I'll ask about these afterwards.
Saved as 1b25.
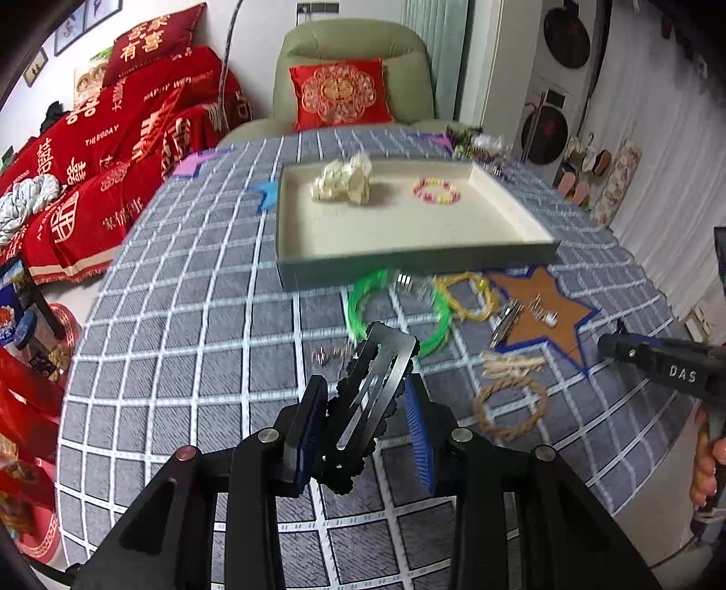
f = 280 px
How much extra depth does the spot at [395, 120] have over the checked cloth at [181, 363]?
It's 883 mm deeper.
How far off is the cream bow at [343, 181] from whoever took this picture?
The cream bow at [343, 181] sits about 285 mm away.
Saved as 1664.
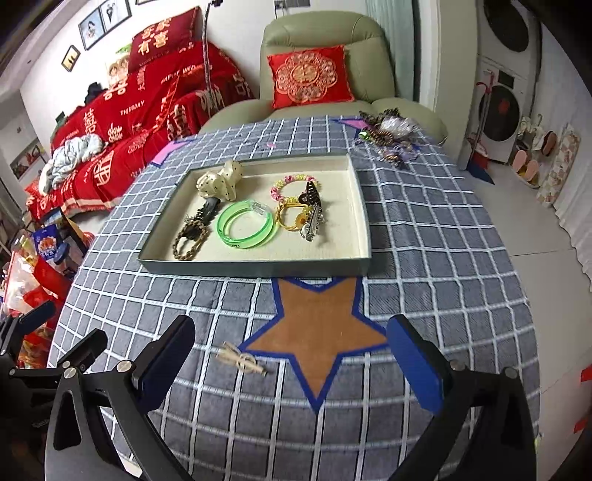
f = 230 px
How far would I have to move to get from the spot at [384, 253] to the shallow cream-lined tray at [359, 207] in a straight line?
I'd say 65 mm.
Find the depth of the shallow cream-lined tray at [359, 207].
Looks like 273 mm.
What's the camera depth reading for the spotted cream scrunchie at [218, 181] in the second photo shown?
Estimated at 307 mm.
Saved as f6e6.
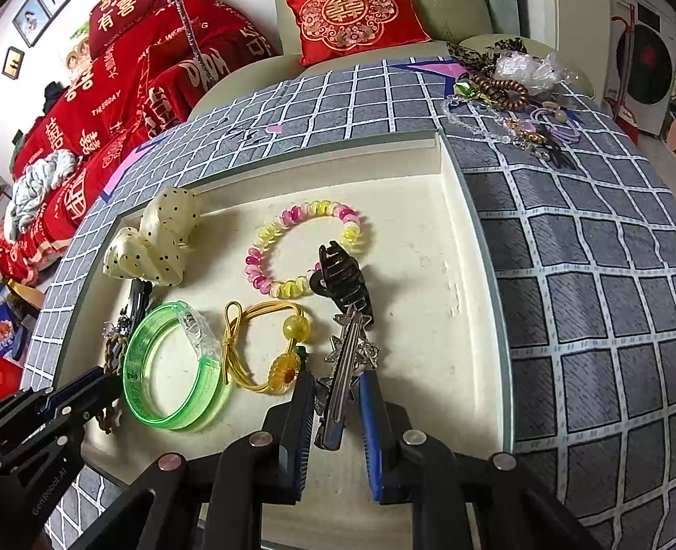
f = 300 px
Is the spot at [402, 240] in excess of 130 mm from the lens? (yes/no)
Yes.
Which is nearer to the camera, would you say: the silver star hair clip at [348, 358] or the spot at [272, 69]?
Looks like the silver star hair clip at [348, 358].
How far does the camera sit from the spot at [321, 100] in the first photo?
The spot at [321, 100] in the first photo sits about 888 mm away.
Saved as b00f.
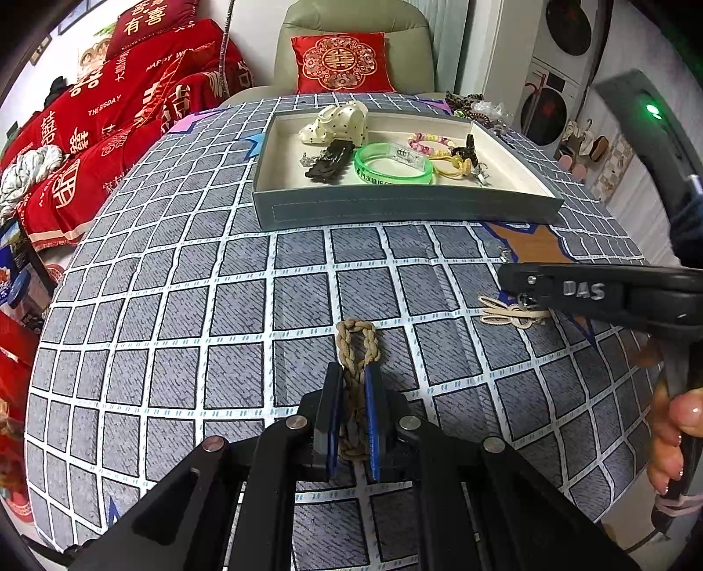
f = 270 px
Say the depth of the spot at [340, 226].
About 197 mm.
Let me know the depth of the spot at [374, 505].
Roughly 96 mm.
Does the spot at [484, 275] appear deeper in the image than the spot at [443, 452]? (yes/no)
Yes.
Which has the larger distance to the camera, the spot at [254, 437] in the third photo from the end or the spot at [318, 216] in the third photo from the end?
The spot at [318, 216] in the third photo from the end sits farther back.
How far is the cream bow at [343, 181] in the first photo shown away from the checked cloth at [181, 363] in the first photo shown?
Estimated: 242 mm.
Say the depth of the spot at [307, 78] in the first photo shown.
It's roughly 866 mm from the lens.
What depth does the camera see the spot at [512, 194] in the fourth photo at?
Looks like 190 mm.
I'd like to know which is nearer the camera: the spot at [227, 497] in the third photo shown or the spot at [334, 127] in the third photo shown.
The spot at [227, 497] in the third photo shown is closer to the camera.
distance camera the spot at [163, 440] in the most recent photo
I'd say 102 mm.
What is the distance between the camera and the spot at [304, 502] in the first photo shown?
Its depth is about 128 mm.
